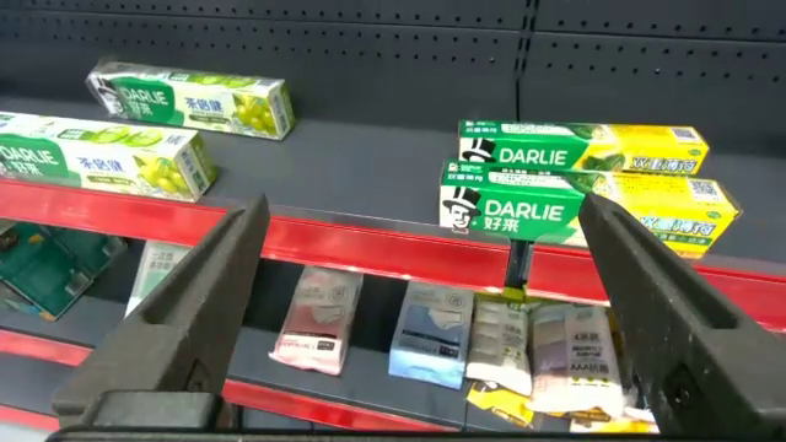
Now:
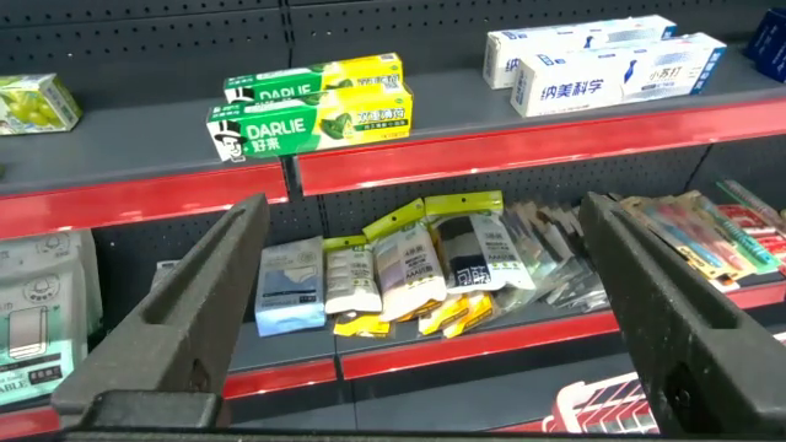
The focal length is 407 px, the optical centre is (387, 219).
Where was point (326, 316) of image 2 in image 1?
[463, 377]
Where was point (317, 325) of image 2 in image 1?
[452, 386]
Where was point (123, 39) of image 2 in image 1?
[344, 43]
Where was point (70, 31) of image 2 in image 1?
[299, 29]
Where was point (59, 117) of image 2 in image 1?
[276, 126]
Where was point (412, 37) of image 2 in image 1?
[677, 89]
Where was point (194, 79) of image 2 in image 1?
[407, 100]
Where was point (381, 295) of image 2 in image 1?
[532, 376]
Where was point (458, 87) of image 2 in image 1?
[767, 186]
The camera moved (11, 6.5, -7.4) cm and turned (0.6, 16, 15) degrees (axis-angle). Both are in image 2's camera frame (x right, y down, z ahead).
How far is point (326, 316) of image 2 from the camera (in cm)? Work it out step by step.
Same point in image 1: (463, 377)
Lens distortion: small
Corrected for the turn = (463, 377) rotated by (-0.6, -16, -15) degrees = (388, 368)
Parallax in x = 388 - 326 = 62 px
Pixels from centre = 388 - 387 = 1 px
Depth = (focal length * move right - pixels from centre * move ahead) / parallax = (407 * 11 - 1 * (-7.4)) / 62 = (4477 - (-7.4)) / 62 = 4484.4 / 62 = 72.3 cm
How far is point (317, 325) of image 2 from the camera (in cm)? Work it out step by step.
Same point in image 1: (452, 386)
Lens distortion: small
Corrected for the turn = (452, 386) rotated by (-0.6, -16, -15) degrees = (380, 380)
Parallax in x = 380 - 317 = 63 px
Pixels from centre = 380 - 387 = -7 px
Depth = (focal length * move right - pixels from centre * move ahead) / parallax = (407 * 11 - (-7) * (-7.4)) / 63 = (4477 - 51.8) / 63 = 4425.2 / 63 = 70.2 cm
